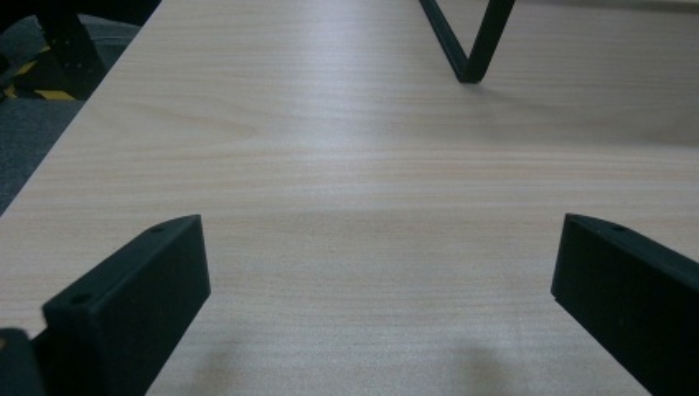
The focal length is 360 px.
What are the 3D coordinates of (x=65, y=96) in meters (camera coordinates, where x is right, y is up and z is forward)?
(-0.859, 0.308, 1.074)

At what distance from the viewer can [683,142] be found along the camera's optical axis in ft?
0.738

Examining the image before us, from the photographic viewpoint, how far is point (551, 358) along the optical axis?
12.9cm

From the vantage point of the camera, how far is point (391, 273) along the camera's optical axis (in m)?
0.150

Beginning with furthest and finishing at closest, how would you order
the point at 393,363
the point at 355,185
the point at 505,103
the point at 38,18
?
the point at 38,18, the point at 505,103, the point at 355,185, the point at 393,363

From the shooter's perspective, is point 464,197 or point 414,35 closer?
point 464,197

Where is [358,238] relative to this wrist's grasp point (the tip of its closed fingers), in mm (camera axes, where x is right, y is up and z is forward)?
(-5, -10, 46)

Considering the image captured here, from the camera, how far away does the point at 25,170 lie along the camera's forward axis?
0.887 metres

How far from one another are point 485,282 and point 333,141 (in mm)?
107

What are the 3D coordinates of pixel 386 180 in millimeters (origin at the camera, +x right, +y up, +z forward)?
(19, 9, 185)

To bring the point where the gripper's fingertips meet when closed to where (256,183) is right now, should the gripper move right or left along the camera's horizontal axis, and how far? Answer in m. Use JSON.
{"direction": "left", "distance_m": 0.055}

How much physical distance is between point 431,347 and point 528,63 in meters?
0.258

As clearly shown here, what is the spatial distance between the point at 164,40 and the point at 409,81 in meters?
0.182

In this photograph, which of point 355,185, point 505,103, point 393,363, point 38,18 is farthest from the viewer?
point 38,18

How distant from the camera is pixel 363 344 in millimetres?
129

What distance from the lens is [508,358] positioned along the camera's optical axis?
0.129m

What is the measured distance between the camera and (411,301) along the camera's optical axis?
0.142 metres

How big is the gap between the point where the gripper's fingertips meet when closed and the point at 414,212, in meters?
0.063

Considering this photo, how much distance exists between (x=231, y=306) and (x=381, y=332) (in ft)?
0.188

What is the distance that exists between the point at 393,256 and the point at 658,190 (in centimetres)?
15.7

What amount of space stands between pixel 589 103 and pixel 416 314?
0.219 meters

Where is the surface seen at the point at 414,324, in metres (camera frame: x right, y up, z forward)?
(0.025, -0.048, 0.136)

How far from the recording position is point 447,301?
0.469 ft

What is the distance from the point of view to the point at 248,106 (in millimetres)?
219

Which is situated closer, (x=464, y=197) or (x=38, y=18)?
(x=464, y=197)

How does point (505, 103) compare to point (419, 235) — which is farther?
point (505, 103)

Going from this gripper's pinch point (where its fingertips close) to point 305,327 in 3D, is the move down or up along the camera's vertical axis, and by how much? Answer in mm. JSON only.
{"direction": "down", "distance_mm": 40}
